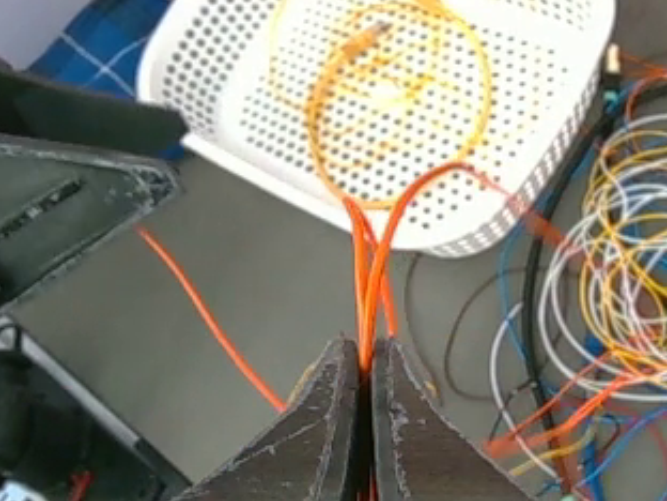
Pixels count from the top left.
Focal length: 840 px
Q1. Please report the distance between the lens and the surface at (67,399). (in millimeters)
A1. 663

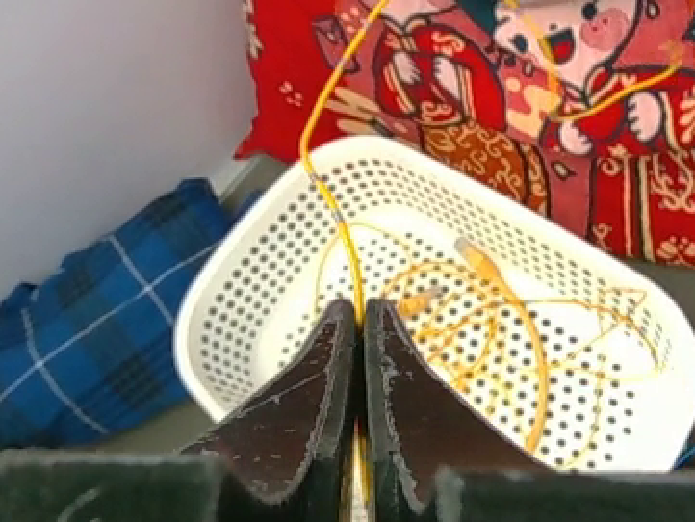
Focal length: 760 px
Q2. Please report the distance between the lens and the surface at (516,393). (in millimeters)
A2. 537

